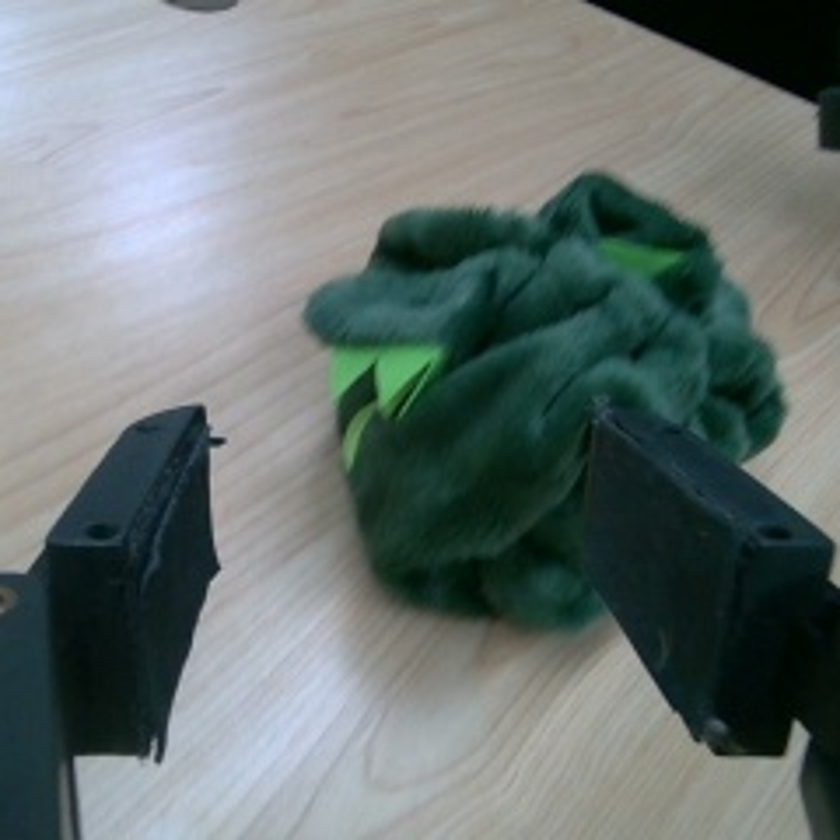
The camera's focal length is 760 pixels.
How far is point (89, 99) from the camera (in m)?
0.361
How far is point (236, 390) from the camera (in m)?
0.249
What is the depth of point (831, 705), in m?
0.067
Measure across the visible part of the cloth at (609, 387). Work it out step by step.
Physical span ≈ 11.4 cm
Edges: (344, 456), (767, 347)
Apparent span = √((767 − 344)² + (456 − 347)²) = 437 px
